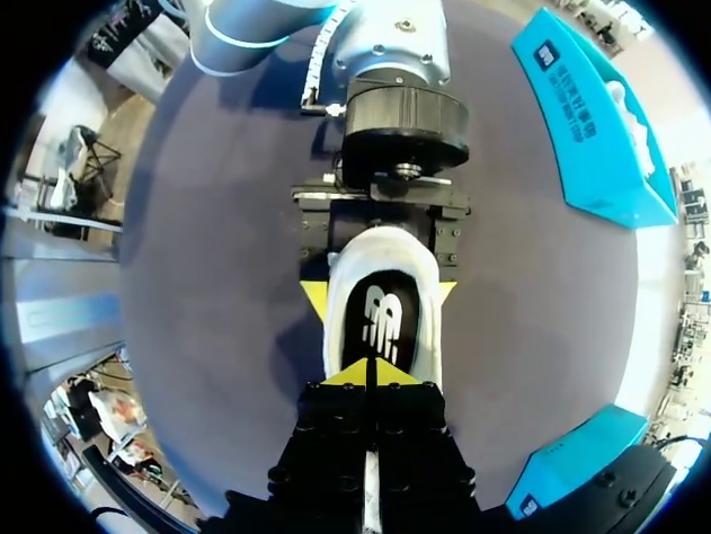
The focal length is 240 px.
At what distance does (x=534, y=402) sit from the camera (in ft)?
0.72

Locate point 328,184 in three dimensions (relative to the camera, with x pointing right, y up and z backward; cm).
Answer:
(-2.1, 6.1, -16.7)

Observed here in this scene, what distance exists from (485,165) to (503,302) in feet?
0.52

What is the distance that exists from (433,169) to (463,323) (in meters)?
0.16

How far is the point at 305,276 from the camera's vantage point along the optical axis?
0.17 meters

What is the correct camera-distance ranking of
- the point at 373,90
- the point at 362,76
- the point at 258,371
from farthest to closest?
the point at 258,371 → the point at 362,76 → the point at 373,90

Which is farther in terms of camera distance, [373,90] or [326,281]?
[326,281]

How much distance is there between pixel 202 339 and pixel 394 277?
21.8cm

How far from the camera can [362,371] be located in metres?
0.10

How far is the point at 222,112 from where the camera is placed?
0.22 meters

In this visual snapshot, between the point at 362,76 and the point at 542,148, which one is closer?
the point at 362,76

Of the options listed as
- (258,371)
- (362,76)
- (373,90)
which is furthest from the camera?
(258,371)

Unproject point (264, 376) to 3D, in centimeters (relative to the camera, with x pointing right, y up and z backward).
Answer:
(-9.7, -11.3, -21.6)

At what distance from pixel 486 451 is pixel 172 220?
507mm

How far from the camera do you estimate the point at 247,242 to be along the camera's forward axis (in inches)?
8.63

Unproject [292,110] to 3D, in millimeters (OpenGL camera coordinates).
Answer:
(-76, 179, -223)

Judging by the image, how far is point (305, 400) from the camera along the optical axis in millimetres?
78

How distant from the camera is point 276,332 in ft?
0.71

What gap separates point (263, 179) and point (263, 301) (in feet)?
0.41

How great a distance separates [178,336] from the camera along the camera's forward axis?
0.21 meters

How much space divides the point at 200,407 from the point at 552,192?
544 mm

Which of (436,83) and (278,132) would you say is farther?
(278,132)

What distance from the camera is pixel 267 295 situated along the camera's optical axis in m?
0.22
